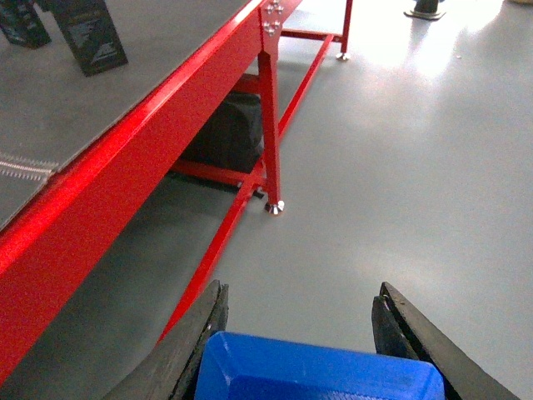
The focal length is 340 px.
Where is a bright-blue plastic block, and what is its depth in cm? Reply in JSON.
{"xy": [243, 367], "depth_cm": 6.1}
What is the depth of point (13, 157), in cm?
39.0
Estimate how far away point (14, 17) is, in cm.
57.3
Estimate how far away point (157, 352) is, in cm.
7.1
